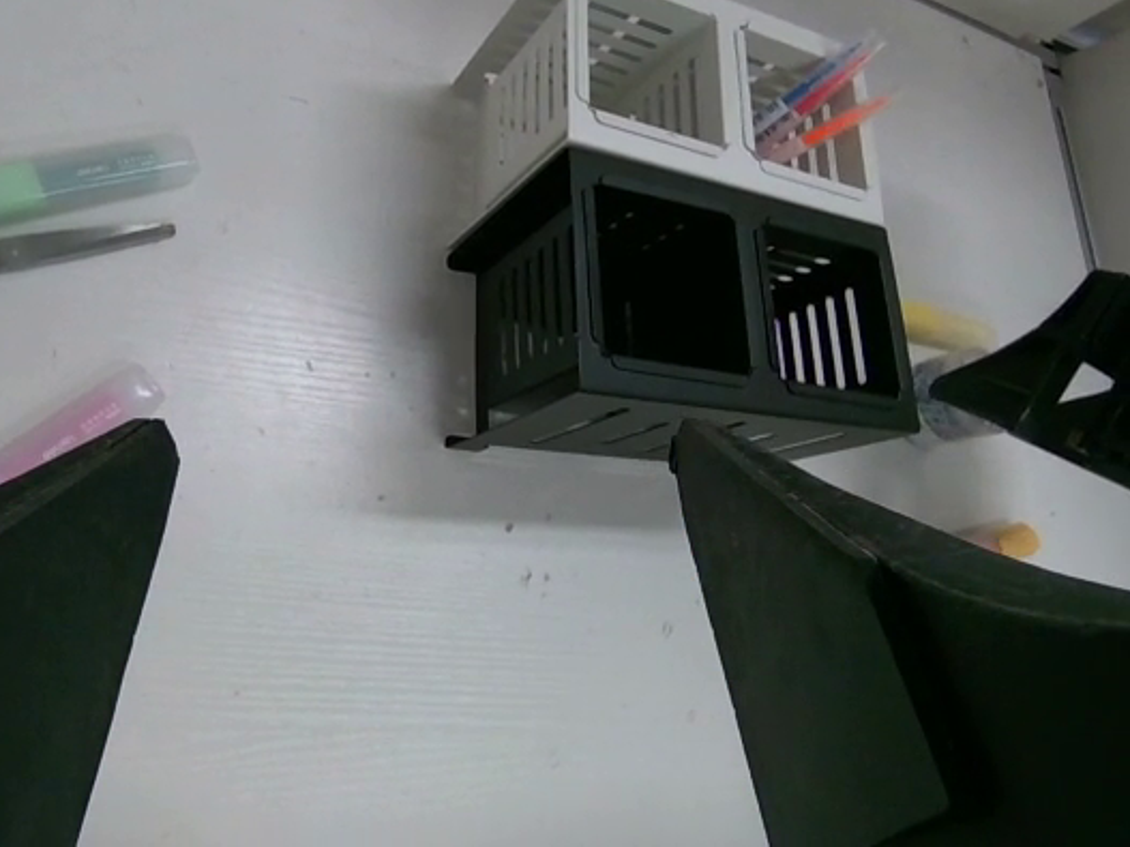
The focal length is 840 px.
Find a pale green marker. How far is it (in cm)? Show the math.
Pixel: (28, 187)
Endpoints: (53, 153), (65, 209)
Size in pixels = sqrt((65 - 53)^2 + (209 - 153)^2) = 57 px
True size ≈ 2.6 cm
Distance from the camera = focal length * true size / size in pixels = 840 * 2.6 / 57 = 38.3 cm
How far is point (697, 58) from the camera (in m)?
0.42
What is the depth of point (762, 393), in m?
0.35
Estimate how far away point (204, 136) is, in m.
0.42
